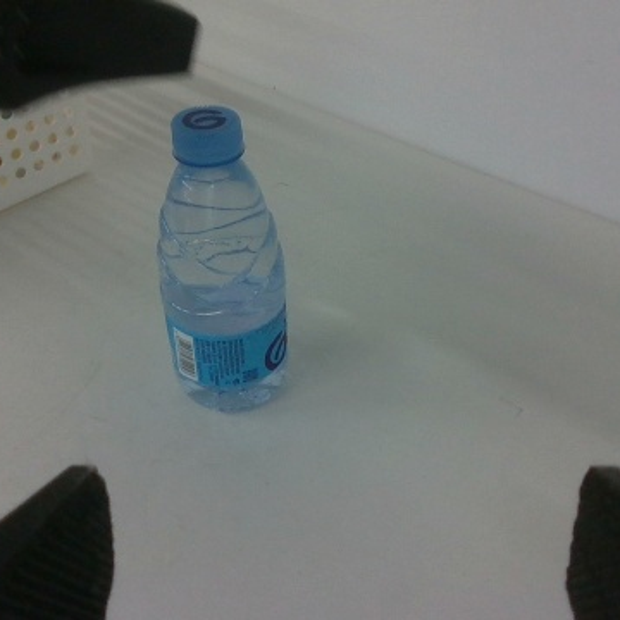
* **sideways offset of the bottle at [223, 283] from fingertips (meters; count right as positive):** -0.047
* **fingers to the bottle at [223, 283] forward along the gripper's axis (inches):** 10.2
